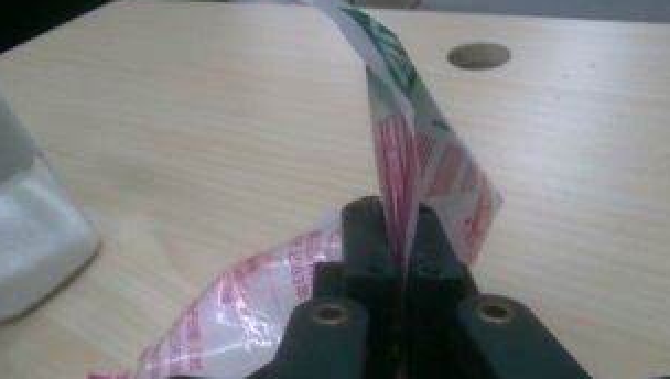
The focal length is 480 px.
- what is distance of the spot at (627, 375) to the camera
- 179 mm
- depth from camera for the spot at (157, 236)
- 282 mm
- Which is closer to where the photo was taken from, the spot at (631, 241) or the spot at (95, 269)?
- The spot at (631, 241)
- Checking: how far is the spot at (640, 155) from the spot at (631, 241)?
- 68 mm
